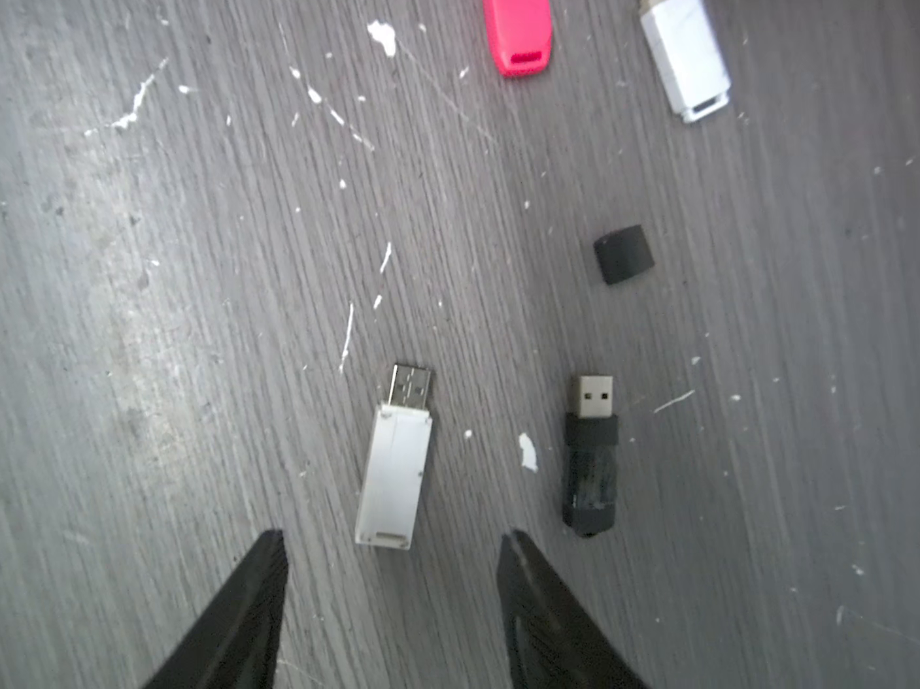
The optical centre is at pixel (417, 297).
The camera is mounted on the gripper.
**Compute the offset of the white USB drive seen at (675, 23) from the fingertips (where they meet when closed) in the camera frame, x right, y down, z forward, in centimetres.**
[8.9, -13.6, 4.9]

